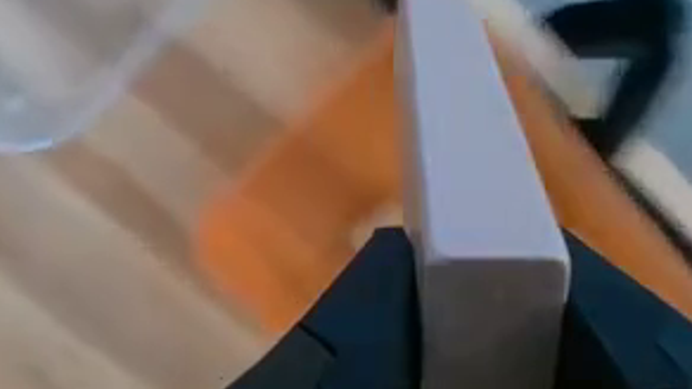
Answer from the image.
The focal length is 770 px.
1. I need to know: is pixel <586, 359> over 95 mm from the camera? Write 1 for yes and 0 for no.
0
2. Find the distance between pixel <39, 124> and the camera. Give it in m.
Roughly 0.309 m.
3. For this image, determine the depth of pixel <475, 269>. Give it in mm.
Roughly 80 mm.
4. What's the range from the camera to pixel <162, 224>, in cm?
Roughly 32.3 cm.
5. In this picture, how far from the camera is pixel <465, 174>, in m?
Roughly 0.094 m.
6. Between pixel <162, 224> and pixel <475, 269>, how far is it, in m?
Roughly 0.259 m.
